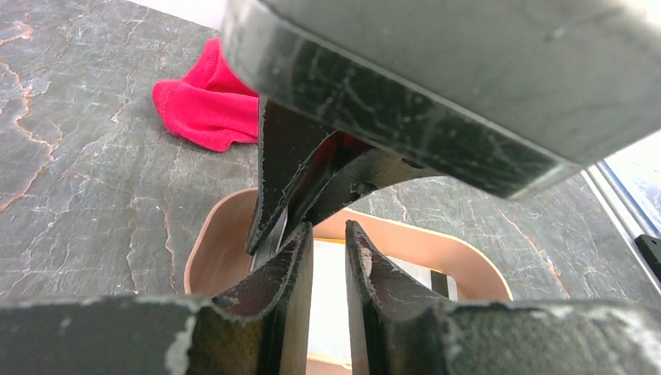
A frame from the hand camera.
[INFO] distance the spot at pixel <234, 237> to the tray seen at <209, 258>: 0.025 metres
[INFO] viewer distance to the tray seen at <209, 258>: 0.210 metres
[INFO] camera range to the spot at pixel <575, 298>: 0.309 metres
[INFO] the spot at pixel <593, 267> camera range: 0.347 metres
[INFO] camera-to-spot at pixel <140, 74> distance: 0.353 metres
